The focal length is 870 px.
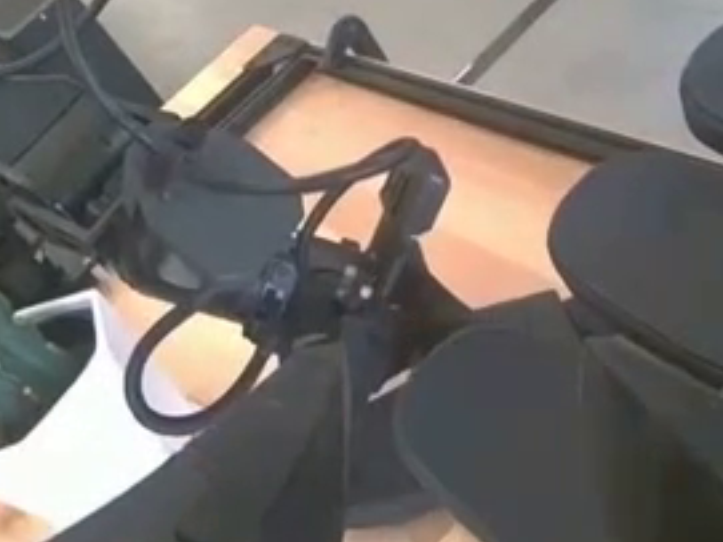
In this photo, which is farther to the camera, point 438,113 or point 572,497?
point 438,113

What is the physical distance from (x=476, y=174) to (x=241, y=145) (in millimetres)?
337

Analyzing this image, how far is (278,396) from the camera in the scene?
0.286 ft

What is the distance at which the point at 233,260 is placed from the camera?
0.394 metres

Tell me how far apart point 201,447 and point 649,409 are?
0.141 feet

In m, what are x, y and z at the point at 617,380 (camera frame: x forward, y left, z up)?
(0.093, -0.028, -0.012)

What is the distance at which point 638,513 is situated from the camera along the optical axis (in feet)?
0.293

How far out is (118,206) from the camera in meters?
0.401

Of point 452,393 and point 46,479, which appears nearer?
point 452,393

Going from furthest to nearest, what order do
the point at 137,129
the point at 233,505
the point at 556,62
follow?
the point at 556,62, the point at 137,129, the point at 233,505

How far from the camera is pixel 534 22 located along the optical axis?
2346 mm

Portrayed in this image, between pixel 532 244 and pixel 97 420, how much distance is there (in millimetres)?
316

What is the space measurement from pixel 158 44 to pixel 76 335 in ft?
10.312

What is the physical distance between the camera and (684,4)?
2089mm

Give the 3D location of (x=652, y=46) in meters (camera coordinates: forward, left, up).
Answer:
(2.046, -0.701, 0.540)

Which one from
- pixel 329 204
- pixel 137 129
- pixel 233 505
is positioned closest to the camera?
pixel 233 505

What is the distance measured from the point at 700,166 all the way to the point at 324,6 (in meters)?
2.818

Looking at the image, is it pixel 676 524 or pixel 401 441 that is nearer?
pixel 676 524

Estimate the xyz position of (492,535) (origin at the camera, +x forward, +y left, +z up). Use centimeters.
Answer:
(28.7, -4.3, -8.7)

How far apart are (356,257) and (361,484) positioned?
0.514ft

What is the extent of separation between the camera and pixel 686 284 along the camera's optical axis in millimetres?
311

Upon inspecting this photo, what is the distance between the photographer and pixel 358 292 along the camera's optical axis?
441 mm

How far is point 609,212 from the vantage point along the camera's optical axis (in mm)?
358
